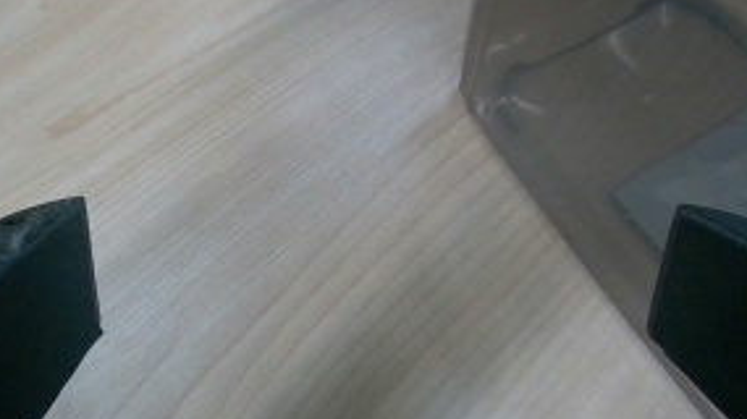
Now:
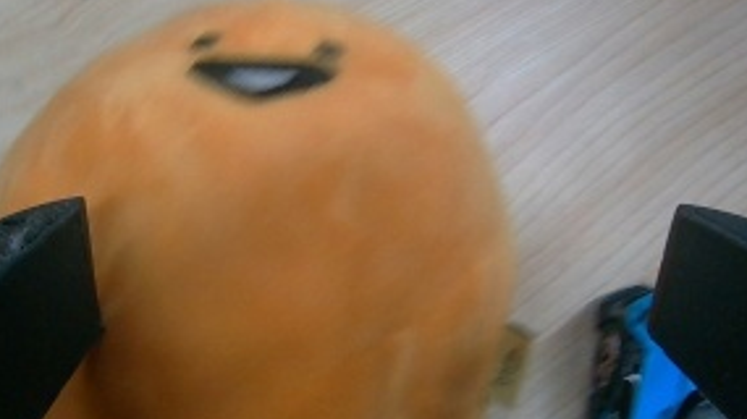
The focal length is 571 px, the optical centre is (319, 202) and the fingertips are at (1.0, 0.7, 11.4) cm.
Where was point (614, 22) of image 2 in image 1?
[326, 229]
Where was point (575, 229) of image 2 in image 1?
out of view
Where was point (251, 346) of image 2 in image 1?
out of view
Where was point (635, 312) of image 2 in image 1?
out of view
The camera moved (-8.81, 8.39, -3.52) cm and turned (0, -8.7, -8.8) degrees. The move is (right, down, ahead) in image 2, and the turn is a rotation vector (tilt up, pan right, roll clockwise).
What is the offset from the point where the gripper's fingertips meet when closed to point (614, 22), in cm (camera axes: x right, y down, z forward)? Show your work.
In image 1: (326, 229)
Lens distortion: small
Without the rotation = (326, 229) rotated by (0, 8.7, 8.8) degrees = (409, 237)
Parallax in y = 237 - 22 = 215 px
Pixels from centre = 237 - 202 = 35 px
Depth = (focal length * move down - pixels from centre * move ahead) / parallax = (571 * 8.39 - 35 * (-3.52)) / 215 = (4790.69 - (-123.2)) / 215 = 4913.89 / 215 = 22.9 cm
Right of the camera ~ 12.0 cm
Down from the camera ~ -7.3 cm
From the fingertips = (right, down, depth) - fingertips = (12.0, -7.3, 22.9) - (1.0, 0.7, 11.4) = (11.0, -8.0, 11.5) cm
Would closing now pinch that exact spot? no
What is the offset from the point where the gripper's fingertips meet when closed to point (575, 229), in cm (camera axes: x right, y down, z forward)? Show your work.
In image 1: out of view, so can't triangulate
Depth by eye ~ 19.4 cm
Right of the camera = (x - centre x) * depth / focal length = (575 - 319) * 19.4 / 571 = 8.7 cm
Down from the camera = (y - centre y) * depth / focal length = (229 - 202) * 19.4 / 571 = 0.9 cm
From the fingertips = (right, down, depth) - fingertips = (8.7, 0.9, 19.4) - (1.0, 0.7, 11.4) = (7.7, 0.2, 8.0) cm
Would closing now pinch that exact spot? no
